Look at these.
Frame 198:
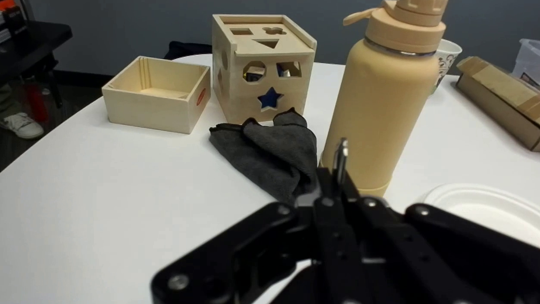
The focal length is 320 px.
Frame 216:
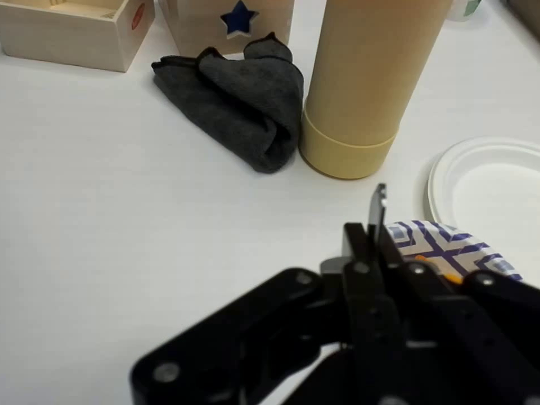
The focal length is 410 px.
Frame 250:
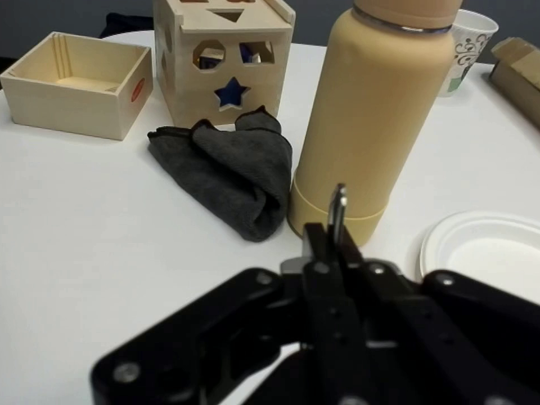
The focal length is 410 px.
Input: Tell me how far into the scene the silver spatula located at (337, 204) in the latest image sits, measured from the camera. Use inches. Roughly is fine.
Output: 6 inches
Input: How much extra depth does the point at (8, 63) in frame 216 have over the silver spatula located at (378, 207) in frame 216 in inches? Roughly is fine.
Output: 12 inches
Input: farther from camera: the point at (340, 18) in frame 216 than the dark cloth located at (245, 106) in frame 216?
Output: No
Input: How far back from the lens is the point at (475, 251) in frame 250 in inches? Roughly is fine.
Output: 17 inches
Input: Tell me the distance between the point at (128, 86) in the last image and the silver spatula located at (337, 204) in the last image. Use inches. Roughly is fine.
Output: 15 inches
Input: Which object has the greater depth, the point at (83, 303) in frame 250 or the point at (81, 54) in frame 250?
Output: The point at (81, 54) in frame 250
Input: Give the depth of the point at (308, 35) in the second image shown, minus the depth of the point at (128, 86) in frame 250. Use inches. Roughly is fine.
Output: 4 inches
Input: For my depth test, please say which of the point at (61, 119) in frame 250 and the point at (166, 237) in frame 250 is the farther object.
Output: The point at (61, 119) in frame 250
